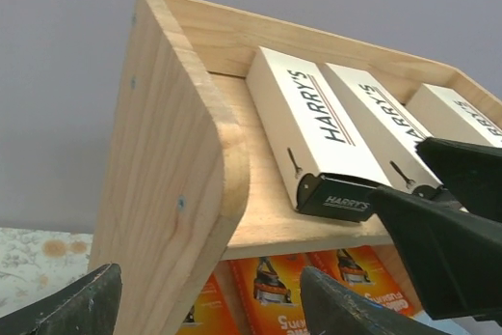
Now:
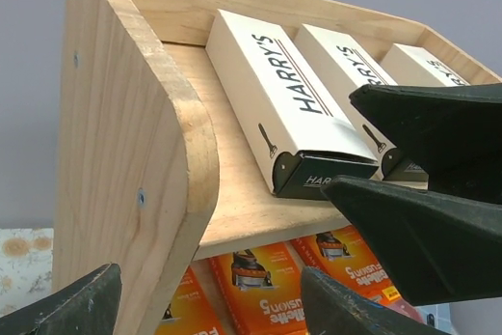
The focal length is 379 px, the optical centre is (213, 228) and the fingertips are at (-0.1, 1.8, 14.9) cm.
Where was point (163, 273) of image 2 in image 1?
[194, 268]
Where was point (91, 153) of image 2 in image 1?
[138, 165]
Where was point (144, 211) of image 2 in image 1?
[182, 215]
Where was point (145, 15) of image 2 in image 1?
[197, 51]
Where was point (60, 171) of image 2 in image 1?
[106, 179]
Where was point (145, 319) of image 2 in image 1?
[173, 311]
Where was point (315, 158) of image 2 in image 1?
[334, 181]
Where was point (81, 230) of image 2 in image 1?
[121, 232]
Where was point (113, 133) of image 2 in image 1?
[161, 148]
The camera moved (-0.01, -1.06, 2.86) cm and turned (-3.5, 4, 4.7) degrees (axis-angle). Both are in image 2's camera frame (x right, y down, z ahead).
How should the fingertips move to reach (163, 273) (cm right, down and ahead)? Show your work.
Same point in image 1: (194, 268)
Lens distortion: small
Corrected for the turn = (194, 268) rotated by (3.5, -4, -4.7) degrees = (170, 247)
Disparity in y = 247 - 273 = -26 px
Pixels from centre = 247 - 228 = 19 px
Depth = (focal length * move down - pixels from centre * move ahead) / disparity = (379 * (-1.06) - 19 * 2.86) / (-26) = (-401.74 - 54.34) / (-26) = -456.08 / (-26) = 17.5 cm
Right of the camera = (x - centre x) * depth / focal length = (163 - 213) * 17.5 / 379 = -2.3 cm
Down from the camera = (y - centre y) * depth / focal length = (273 - 228) * 17.5 / 379 = 2.1 cm
Offset = (right, down, depth) - fingertips = (-2.3, 2.1, 17.5) - (-0.1, 1.8, 14.9) = (-2.2, 0.3, 2.6) cm
Would the fingertips close on that exact spot? no
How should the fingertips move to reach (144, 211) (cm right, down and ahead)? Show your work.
Same point in image 1: (182, 215)
Lens distortion: small
Corrected for the turn = (182, 215) rotated by (3.5, -4, -4.7) degrees = (153, 195)
Disparity in y = 195 - 211 = -16 px
Pixels from centre = 195 - 228 = -33 px
Depth = (focal length * move down - pixels from centre * move ahead) / disparity = (379 * (-1.06) - (-33) * 2.86) / (-16) = (-401.74 - (-94.38)) / (-16) = -307.36 / (-16) = 19.2 cm
Right of the camera = (x - centre x) * depth / focal length = (144 - 213) * 19.2 / 379 = -3.5 cm
Down from the camera = (y - centre y) * depth / focal length = (211 - 228) * 19.2 / 379 = -0.9 cm
Offset = (right, down, depth) - fingertips = (-3.5, -0.9, 19.2) - (-0.1, 1.8, 14.9) = (-3.4, -2.7, 4.3) cm
Would the fingertips close on that exact spot? no
